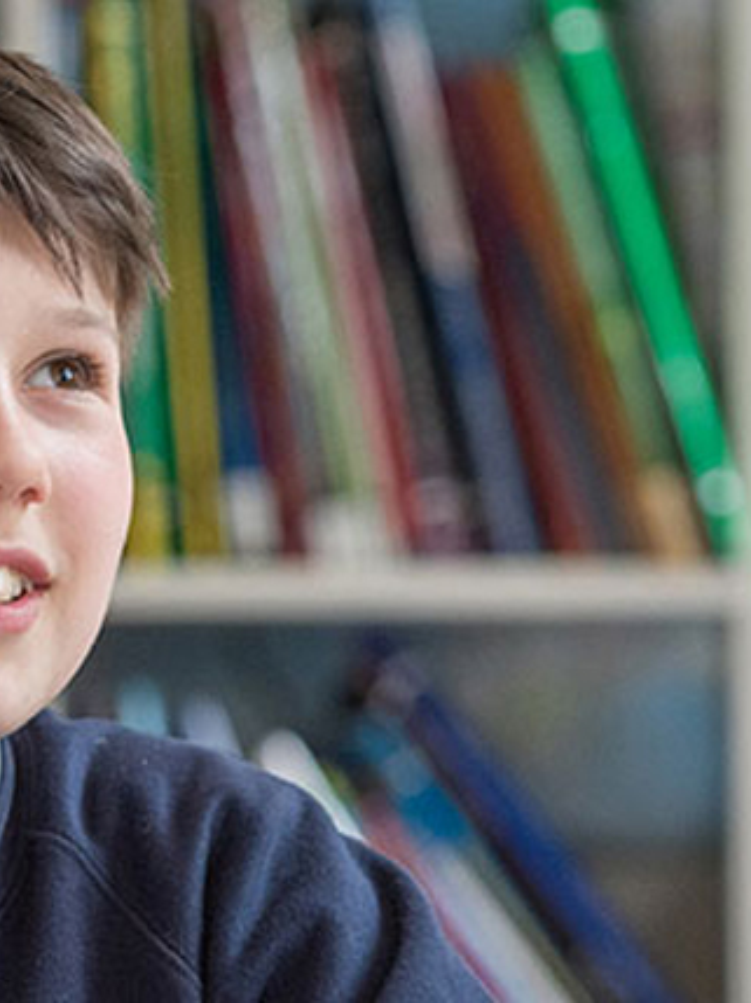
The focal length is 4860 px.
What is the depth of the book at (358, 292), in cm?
173.6
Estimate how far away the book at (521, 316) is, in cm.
175.0
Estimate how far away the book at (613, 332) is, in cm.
173.5
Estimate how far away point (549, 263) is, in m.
1.743
